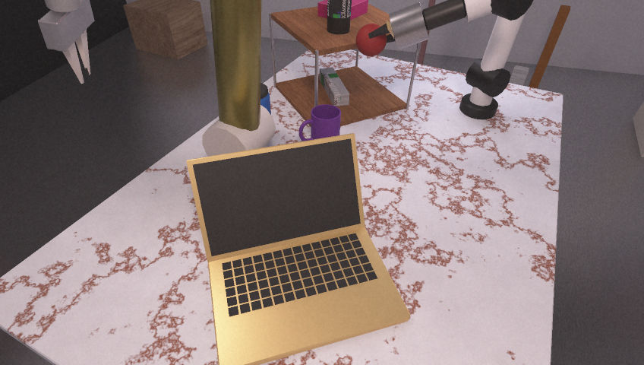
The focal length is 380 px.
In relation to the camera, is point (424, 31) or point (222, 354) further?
point (424, 31)

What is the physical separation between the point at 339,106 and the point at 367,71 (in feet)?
0.958

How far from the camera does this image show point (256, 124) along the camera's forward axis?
30.69 inches

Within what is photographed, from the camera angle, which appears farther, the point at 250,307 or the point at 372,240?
the point at 372,240

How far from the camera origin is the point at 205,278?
0.697 meters

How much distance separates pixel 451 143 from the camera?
1032 millimetres

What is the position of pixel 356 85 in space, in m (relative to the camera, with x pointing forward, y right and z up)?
(1.245, 0.112, 0.313)

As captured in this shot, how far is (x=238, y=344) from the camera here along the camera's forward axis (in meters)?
0.594

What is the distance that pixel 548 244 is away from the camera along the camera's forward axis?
772 mm

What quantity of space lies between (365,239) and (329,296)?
0.148 metres

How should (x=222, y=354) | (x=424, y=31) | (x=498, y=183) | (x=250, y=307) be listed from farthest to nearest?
(x=498, y=183) > (x=424, y=31) > (x=250, y=307) > (x=222, y=354)

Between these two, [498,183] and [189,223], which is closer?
[189,223]

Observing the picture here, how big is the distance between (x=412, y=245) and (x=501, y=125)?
55.5cm

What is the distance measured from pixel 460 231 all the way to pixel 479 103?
0.490m

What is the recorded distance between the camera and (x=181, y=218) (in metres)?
0.808

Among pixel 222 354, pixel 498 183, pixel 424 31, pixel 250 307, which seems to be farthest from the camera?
pixel 498 183

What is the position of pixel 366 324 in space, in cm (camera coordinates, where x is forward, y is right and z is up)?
(62.3, 7.2, -22.9)

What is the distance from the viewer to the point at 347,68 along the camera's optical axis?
1.342 m

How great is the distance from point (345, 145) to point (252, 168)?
181 mm

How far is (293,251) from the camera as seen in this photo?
2.400 ft

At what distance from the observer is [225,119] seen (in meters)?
0.751

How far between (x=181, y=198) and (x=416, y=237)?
51.5 centimetres

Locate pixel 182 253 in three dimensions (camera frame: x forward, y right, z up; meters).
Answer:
(0.739, -0.268, -0.136)
